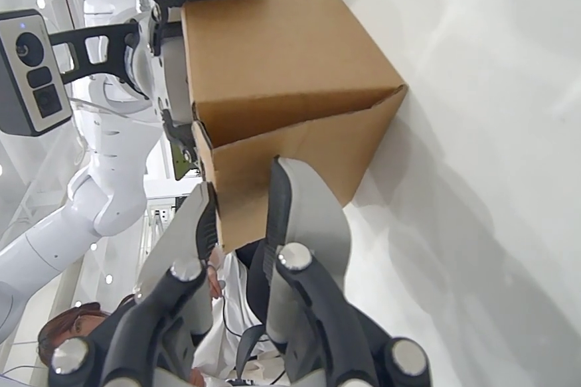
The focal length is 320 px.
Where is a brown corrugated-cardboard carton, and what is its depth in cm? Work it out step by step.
Location: (284, 74)
Edge pixels: (193, 128), (398, 107)
Size in pixels = sqrt((398 - 193)**2 + (128 - 107)**2) = 206 px
True size ~ 7.7 cm
Depth = focal length * true size / size in pixels = 320 * 7.7 / 206 = 12.0 cm
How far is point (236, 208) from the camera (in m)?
0.13
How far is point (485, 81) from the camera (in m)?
0.08
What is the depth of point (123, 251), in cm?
540.4
